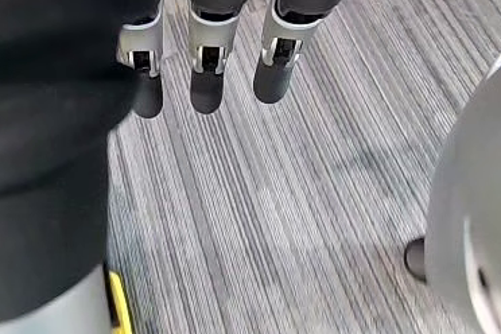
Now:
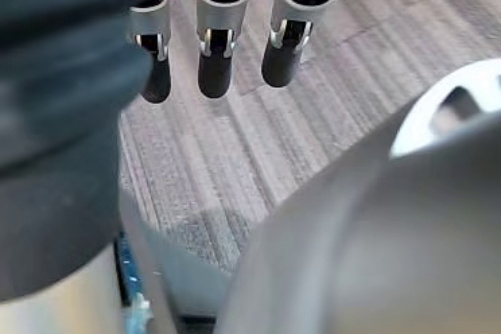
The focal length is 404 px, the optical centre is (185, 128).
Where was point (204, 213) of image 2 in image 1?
hidden
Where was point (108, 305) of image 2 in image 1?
moved
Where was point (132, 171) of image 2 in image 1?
hidden
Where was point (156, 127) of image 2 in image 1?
hidden
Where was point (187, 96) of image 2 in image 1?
hidden
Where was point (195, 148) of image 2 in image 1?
hidden
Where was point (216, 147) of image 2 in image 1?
hidden
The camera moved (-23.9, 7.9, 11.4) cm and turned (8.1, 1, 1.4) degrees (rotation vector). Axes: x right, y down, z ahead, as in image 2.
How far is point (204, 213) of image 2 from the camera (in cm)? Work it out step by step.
Same point in image 1: hidden, so can't triangulate
Depth: about 60.5 cm
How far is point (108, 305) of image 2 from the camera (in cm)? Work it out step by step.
Same point in image 1: it moved, so can't triangulate
Depth: about 6.3 cm
